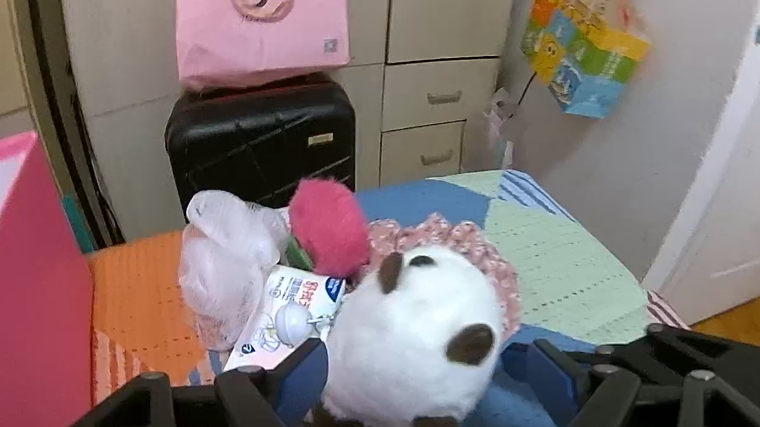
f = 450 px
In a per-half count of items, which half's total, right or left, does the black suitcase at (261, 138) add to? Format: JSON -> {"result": "left"}
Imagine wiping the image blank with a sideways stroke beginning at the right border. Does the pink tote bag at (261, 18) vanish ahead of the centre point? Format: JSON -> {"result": "no"}
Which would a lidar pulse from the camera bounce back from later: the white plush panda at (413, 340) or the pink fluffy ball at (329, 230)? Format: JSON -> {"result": "the pink fluffy ball"}
